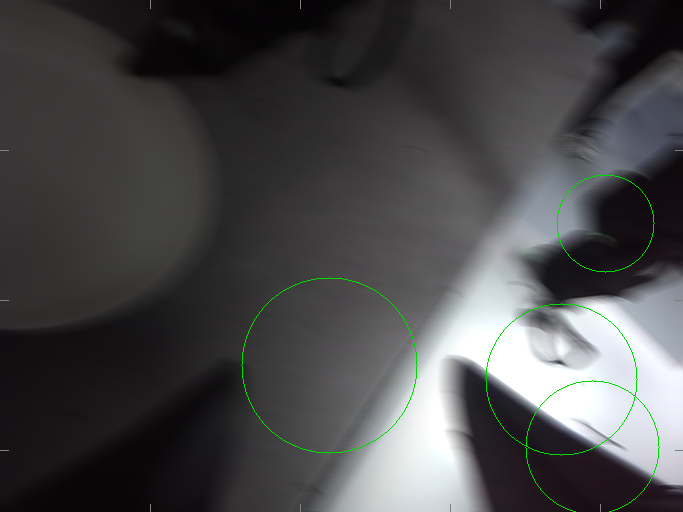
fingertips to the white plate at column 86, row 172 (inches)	10.6
